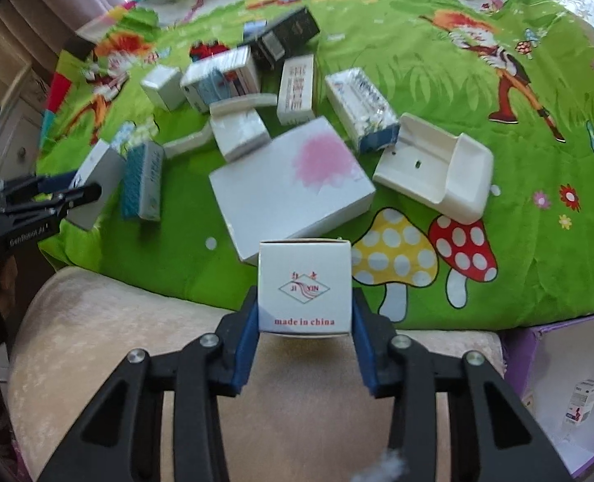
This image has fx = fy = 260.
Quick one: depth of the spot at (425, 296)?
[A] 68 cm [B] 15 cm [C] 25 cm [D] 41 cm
B
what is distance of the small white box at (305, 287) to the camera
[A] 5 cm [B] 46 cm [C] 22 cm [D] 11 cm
D
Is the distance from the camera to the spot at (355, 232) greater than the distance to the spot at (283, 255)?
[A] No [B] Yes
B
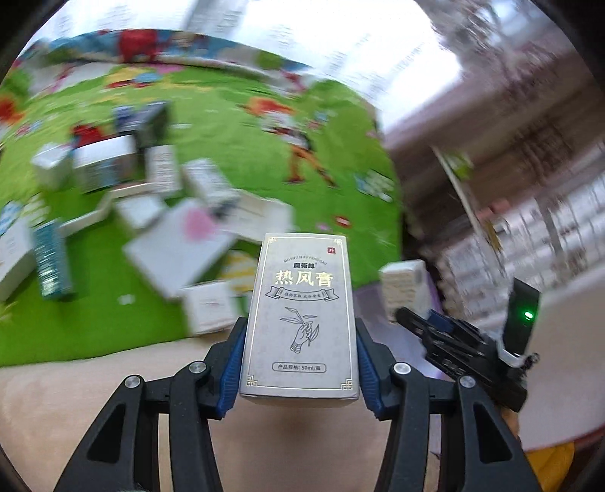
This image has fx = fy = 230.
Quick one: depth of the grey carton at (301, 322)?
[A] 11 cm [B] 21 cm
A
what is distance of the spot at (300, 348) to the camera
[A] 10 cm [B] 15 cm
A
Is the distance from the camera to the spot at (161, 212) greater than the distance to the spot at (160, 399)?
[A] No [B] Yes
B
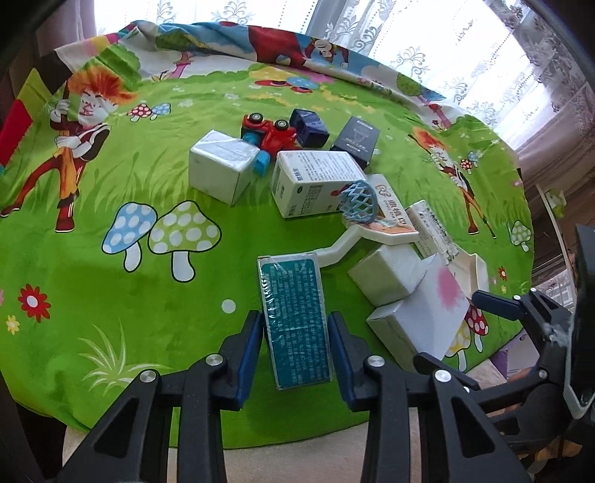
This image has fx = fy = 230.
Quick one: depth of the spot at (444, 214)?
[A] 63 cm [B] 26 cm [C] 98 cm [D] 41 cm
B
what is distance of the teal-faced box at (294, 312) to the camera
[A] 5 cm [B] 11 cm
B
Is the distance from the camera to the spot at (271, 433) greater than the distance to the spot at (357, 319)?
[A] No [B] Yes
A
